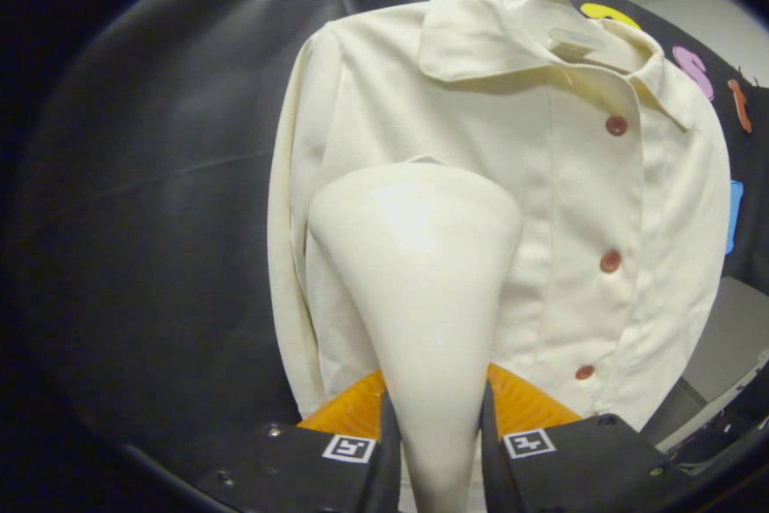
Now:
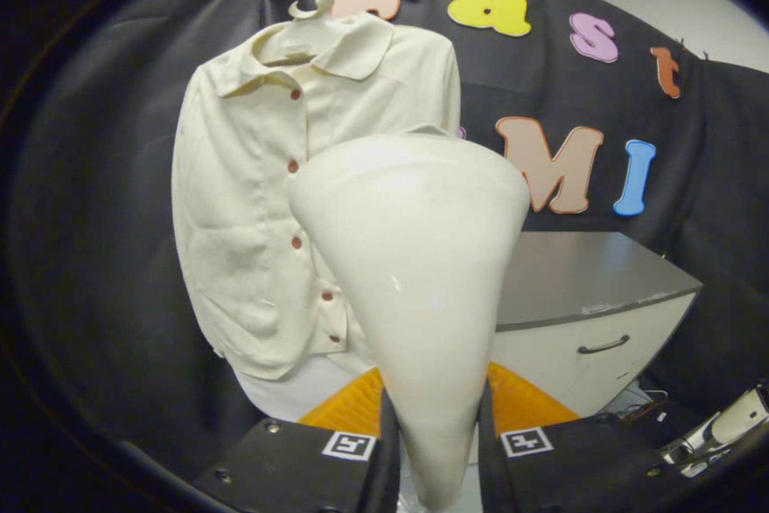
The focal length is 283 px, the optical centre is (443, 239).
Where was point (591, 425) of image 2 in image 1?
on the gripper
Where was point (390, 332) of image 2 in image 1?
moved
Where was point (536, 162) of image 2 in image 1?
hidden
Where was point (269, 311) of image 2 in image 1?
hidden
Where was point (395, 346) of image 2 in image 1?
moved
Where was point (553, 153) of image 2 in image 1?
hidden
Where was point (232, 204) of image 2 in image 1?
[572, 304]
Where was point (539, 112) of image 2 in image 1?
hidden
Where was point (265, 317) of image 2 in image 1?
hidden
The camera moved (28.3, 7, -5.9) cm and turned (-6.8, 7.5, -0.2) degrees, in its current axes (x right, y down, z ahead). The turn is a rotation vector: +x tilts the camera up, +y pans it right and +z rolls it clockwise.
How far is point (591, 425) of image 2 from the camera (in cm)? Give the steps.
In image 1: it moves with the camera, so can't triangulate
Depth by eye ≈ 6.1 cm
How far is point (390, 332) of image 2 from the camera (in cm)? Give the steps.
In image 1: it moved, so can't triangulate
Depth by eye ≈ 9.7 cm
